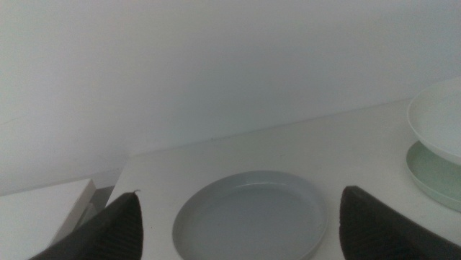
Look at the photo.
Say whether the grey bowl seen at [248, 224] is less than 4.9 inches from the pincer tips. no
